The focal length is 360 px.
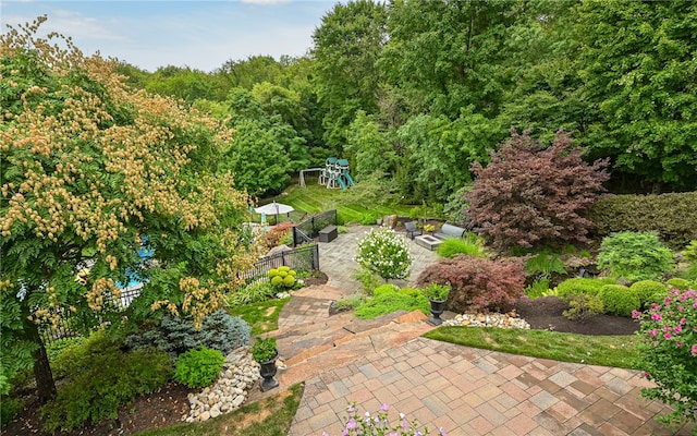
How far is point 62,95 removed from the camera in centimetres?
375

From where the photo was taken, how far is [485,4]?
1350cm

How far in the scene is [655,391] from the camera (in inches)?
136

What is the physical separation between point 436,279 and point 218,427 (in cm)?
477

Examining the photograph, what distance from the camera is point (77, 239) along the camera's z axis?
330 centimetres

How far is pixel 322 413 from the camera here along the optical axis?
407 centimetres

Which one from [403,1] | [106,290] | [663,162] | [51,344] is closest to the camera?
[106,290]

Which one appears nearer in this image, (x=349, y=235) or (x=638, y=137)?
(x=638, y=137)

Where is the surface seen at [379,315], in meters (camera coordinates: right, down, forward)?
(0.61, 1.92, 7.15)

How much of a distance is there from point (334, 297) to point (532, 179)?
6.39 metres

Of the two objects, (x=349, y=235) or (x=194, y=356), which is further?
(x=349, y=235)

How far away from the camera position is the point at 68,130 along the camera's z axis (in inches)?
136

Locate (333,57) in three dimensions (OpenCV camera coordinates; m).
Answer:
(-1.15, -12.57, 28.36)

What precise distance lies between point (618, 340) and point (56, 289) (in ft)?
23.3

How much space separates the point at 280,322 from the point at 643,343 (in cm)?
664

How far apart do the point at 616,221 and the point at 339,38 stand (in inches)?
964

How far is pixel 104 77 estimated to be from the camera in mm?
4074

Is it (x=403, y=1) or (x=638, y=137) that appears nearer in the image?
(x=638, y=137)

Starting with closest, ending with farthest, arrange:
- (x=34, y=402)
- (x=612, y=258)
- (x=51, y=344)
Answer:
(x=34, y=402), (x=51, y=344), (x=612, y=258)

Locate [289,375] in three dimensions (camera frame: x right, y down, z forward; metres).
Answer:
(-0.79, 2.09, 4.82)

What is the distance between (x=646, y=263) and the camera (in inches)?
307

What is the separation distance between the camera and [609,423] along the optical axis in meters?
3.78

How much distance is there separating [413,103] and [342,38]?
12.6 m
